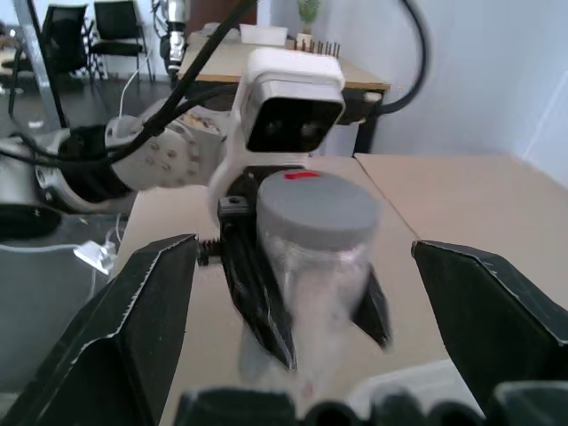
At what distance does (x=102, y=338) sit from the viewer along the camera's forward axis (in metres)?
0.056

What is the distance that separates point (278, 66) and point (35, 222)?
0.793 feet

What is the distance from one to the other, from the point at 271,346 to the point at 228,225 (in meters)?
0.062

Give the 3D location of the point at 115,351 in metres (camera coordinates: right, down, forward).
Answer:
(-0.027, 0.023, 0.058)

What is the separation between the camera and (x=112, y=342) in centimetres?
5.7

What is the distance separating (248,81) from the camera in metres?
0.148

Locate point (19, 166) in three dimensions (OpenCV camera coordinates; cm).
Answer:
(-20.3, -3.6, 27.0)

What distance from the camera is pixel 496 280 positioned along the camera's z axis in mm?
70

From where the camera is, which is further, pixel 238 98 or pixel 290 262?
pixel 238 98

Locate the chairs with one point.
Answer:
[117,21]

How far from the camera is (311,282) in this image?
0.117m

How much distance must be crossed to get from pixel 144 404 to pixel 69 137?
26.4 cm

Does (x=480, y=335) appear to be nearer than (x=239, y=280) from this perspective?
Yes

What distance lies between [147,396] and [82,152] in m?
0.248

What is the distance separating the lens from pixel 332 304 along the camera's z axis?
4.69 inches

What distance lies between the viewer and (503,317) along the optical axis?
6.7 centimetres

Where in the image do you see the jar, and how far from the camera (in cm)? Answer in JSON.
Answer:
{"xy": [312, 267], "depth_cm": 11.7}

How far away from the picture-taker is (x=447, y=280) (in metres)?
0.087

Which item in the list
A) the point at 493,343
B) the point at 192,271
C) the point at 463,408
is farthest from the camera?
the point at 192,271
